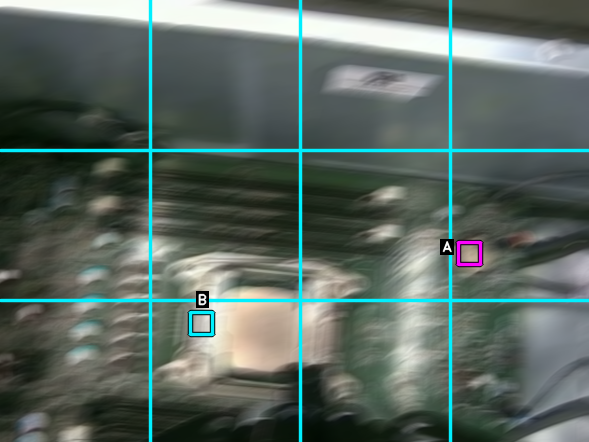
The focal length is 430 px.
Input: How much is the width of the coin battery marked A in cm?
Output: 2.3 cm
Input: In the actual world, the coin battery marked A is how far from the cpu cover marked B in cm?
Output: 15.2 cm
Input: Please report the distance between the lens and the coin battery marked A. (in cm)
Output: 23.7 cm
